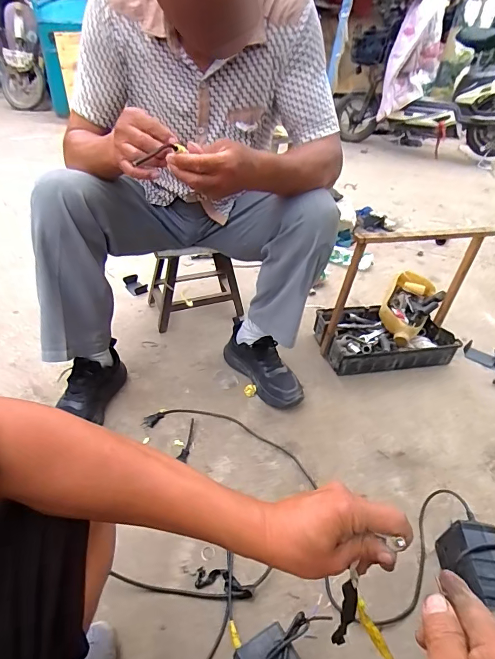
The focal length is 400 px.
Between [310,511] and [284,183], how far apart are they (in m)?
0.51

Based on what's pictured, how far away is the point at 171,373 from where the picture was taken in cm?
100.0

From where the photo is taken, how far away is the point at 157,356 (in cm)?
103.9

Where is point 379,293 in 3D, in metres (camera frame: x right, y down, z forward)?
(0.447, -0.120, 1.387)

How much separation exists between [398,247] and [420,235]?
0.67 m

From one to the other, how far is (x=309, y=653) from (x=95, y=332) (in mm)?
671

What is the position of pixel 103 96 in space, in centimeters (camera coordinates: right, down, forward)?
(-25.6, -41.1, 72.1)

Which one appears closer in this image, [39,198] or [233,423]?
[39,198]

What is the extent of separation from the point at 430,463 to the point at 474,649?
66.0 cm

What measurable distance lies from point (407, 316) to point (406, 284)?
0.329 ft

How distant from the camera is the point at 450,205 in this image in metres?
1.81

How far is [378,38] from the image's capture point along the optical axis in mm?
2194

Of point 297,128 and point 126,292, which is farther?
point 126,292

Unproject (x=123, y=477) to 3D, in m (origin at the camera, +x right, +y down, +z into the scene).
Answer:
(-0.099, 0.118, 0.305)

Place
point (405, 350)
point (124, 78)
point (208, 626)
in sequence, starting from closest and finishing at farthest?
point (208, 626)
point (124, 78)
point (405, 350)

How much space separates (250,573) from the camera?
67.1 centimetres

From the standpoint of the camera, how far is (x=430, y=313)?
42.47 inches

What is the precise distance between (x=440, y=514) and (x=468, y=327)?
608 mm

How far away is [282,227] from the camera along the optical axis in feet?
2.37

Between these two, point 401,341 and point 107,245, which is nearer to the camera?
point 107,245

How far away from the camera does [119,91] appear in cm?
71.0

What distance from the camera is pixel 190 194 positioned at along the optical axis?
33.09 inches

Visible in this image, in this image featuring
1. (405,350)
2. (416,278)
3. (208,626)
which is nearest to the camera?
(208,626)
